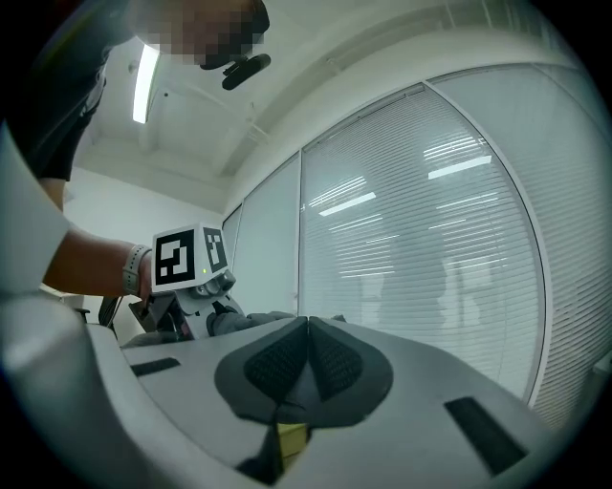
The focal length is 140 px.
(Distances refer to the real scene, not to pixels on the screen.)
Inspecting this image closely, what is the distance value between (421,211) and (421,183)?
126 mm

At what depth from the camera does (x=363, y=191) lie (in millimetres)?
665

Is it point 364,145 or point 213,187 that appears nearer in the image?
point 364,145

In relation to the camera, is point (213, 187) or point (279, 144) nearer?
point (279, 144)

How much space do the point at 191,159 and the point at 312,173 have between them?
2764mm

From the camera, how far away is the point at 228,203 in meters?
2.399

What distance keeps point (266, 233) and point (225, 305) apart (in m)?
1.033

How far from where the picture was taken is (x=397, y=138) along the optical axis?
577mm

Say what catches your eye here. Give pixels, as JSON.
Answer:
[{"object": "pale wristband", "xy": [133, 269]}, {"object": "grey cloth", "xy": [251, 320]}, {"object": "long light", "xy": [145, 80]}]

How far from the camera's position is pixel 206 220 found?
220.9cm

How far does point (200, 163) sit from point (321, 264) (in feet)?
10.342

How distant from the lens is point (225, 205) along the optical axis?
98.69 inches

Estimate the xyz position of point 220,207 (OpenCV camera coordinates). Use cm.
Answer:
(-164.2, -69.2, 244.3)

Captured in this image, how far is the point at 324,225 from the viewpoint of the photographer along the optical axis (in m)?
0.791

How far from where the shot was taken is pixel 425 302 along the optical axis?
0.399m

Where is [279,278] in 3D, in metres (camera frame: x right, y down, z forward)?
(-0.183, 0.227, 0.931)

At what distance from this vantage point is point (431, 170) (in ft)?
1.476

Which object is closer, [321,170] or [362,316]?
[362,316]
